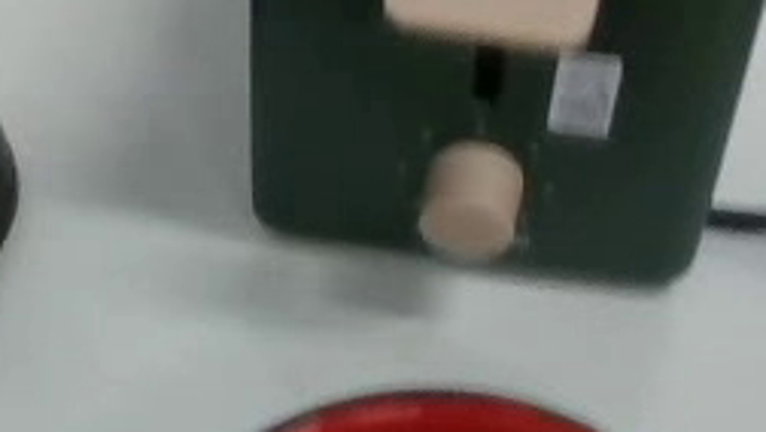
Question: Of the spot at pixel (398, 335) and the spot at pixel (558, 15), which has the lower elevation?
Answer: spot at pixel (398, 335)

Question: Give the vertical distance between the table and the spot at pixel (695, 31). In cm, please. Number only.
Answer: 11.6

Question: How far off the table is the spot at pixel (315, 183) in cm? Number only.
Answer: 3.5

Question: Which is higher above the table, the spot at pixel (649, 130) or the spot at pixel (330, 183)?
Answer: spot at pixel (649, 130)

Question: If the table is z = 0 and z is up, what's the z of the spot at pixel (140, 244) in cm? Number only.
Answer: 0.0

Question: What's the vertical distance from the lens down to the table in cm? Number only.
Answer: 46.4

